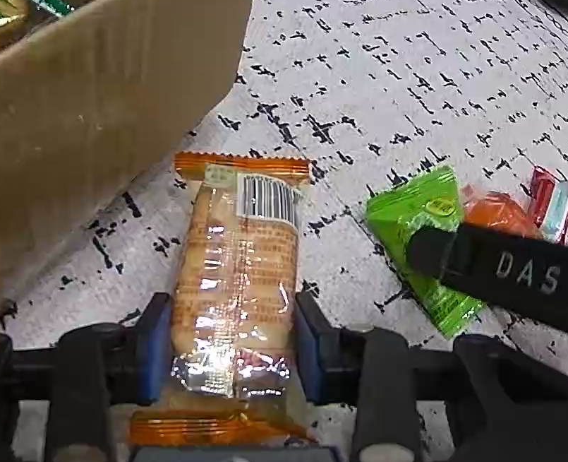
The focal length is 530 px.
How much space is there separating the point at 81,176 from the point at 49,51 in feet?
0.149

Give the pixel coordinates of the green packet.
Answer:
(415, 217)

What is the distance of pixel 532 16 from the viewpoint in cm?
41.8

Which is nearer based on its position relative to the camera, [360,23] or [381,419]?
[381,419]

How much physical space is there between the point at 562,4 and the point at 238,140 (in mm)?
417

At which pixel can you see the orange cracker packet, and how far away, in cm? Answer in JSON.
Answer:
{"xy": [239, 267], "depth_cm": 14.2}

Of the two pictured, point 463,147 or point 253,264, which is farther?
point 463,147

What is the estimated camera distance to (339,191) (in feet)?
0.730

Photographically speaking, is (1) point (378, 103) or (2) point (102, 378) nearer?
(2) point (102, 378)

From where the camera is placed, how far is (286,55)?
26.5cm

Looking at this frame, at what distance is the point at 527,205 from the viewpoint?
0.261m

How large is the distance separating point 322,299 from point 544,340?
10.5cm

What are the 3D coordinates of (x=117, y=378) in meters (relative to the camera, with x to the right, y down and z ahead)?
(-0.032, 0.029, 0.096)

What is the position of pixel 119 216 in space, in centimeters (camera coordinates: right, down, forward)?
(-5.9, -0.5, 18.1)

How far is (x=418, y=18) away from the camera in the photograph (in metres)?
0.334

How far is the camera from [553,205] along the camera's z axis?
0.246 meters

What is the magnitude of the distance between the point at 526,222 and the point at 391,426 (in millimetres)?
179

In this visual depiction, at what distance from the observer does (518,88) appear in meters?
0.328

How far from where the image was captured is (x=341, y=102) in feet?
0.842
